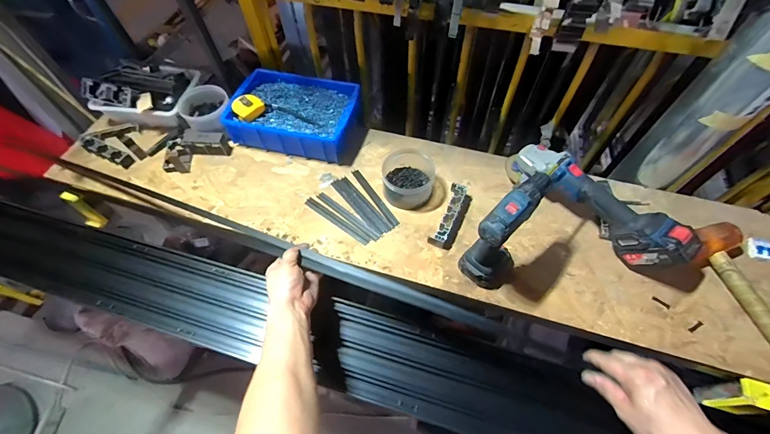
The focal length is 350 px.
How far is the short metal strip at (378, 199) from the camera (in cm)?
80.4
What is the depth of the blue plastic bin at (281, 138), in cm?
88.3
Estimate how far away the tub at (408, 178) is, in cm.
78.8
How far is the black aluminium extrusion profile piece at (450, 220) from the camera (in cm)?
75.4
